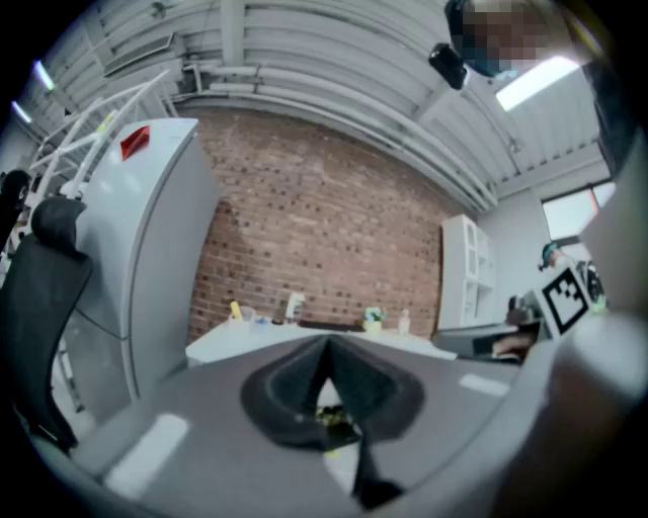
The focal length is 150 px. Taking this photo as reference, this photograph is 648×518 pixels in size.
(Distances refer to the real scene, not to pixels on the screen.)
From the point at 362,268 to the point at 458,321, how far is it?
105.5 cm

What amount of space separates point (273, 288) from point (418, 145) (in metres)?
1.938

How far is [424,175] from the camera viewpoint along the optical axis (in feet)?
5.211

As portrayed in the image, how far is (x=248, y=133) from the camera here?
1.021 metres

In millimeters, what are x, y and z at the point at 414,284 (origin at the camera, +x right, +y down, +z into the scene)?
(830, 241, 1282)

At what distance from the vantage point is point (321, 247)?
107.2 cm

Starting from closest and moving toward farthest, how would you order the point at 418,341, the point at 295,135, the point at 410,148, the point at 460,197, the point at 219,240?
the point at 418,341 < the point at 219,240 < the point at 295,135 < the point at 410,148 < the point at 460,197

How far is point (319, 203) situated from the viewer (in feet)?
3.648

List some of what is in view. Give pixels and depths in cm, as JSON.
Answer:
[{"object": "knife", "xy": [236, 311], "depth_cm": 59.3}]

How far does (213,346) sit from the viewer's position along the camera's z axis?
38.6cm

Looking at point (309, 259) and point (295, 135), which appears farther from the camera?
point (295, 135)

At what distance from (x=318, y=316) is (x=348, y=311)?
22.9 centimetres

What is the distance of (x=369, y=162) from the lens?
4.348 ft

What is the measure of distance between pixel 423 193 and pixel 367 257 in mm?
1156

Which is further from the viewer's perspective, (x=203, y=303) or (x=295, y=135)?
(x=295, y=135)

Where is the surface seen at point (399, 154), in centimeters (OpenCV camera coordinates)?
(86.8, -122.1, 146.8)

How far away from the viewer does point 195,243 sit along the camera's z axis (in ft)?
2.302

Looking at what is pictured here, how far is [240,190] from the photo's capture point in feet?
3.142
